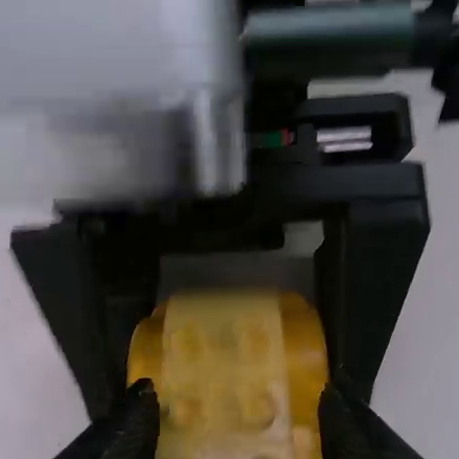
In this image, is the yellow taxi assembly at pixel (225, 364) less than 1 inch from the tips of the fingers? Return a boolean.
true
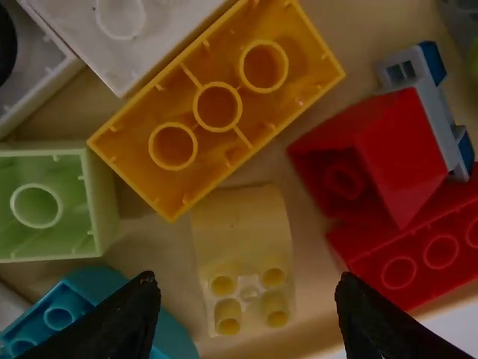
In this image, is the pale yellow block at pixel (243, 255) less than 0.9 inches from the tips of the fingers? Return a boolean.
true
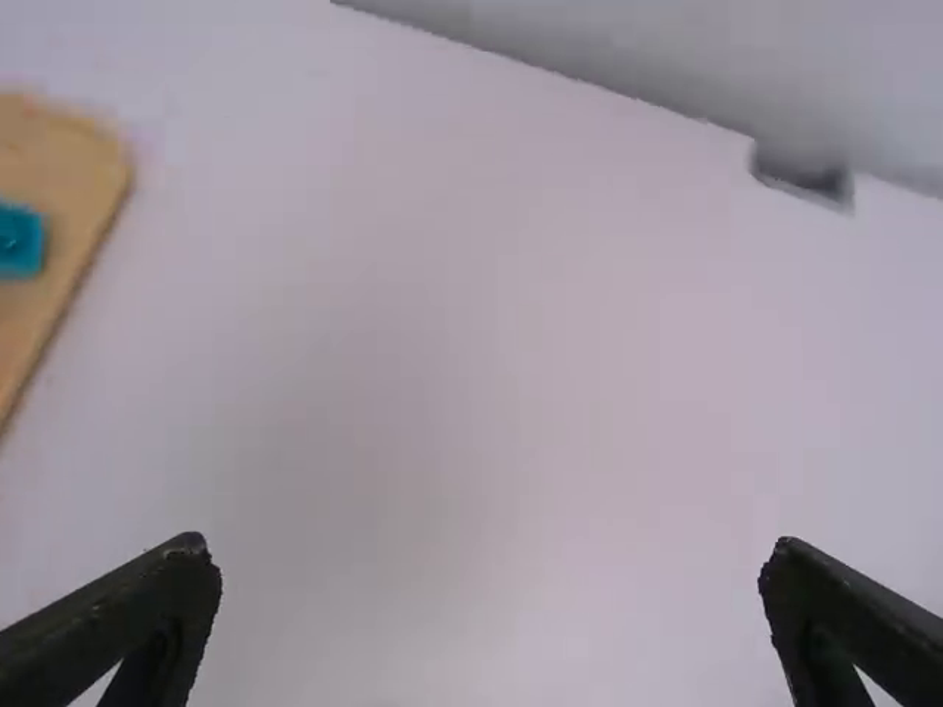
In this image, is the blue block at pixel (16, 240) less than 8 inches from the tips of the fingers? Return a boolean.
false
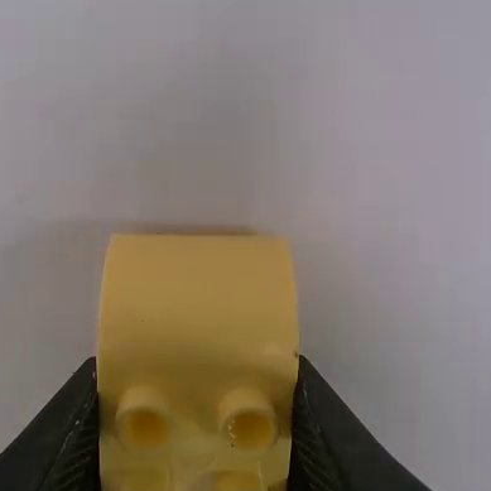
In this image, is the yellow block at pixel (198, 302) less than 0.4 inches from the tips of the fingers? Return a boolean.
false
